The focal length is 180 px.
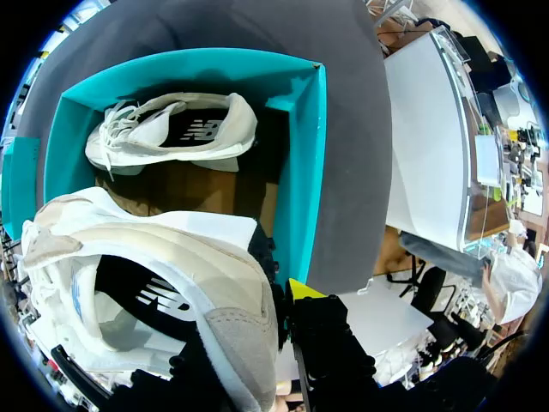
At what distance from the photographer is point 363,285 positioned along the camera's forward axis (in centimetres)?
35.0

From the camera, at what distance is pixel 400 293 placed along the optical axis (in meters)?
1.312

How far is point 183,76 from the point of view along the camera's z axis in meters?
0.151

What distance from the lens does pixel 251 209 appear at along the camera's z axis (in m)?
0.277

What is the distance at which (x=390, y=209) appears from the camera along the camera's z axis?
2.788 feet

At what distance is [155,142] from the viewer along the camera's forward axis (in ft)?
0.497

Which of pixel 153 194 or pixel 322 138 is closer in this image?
pixel 322 138

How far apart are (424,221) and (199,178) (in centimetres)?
90.3

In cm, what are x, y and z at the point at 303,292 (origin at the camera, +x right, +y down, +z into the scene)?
(1.7, 4.7, 9.6)

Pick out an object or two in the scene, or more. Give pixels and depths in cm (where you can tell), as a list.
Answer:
- beige shoe (164,284)
- white shoe (176,129): 20.3 cm

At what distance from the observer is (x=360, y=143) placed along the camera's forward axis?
0.299m

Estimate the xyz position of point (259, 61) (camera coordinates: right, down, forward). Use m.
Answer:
(-0.013, -0.146, 0.133)

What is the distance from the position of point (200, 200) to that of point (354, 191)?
0.875 ft

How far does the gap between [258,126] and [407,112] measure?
933 millimetres

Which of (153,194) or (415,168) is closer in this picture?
(153,194)

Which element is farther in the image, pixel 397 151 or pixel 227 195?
pixel 397 151

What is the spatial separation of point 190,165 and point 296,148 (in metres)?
0.162

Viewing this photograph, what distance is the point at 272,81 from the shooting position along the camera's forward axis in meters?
0.168
